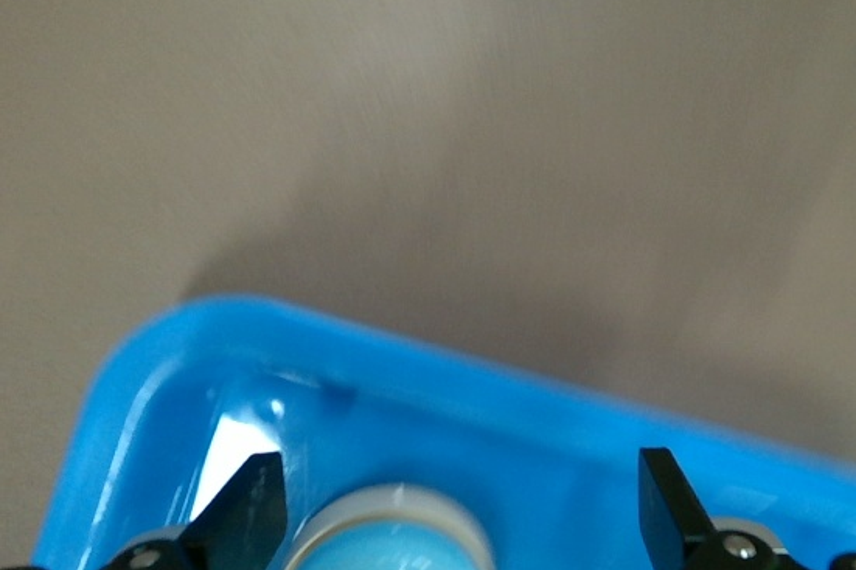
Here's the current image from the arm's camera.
How much do the fingers need to go left or right to get in line with the tray at (x=513, y=401)? Answer in a sentence. Relative to the jaws, the side-to-side position of the tray at (x=513, y=401) is 1.4 cm to the right.
displacement to the bell at (x=390, y=567), fingertip origin, gripper axes
Answer in a sentence. The fingertips will meet the bell at (x=390, y=567) after a gripper-frame move of 1.8 cm to the left, 2.4 cm down and 1.2 cm back.
